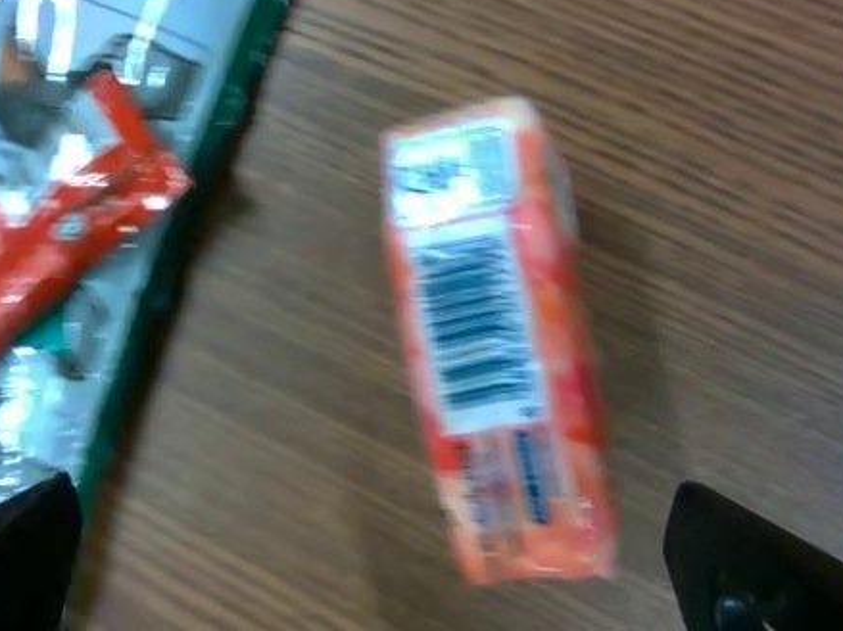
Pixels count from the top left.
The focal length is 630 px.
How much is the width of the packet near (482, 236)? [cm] 2.6 centimeters.
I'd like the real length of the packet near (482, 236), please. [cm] 7.1 centimeters.
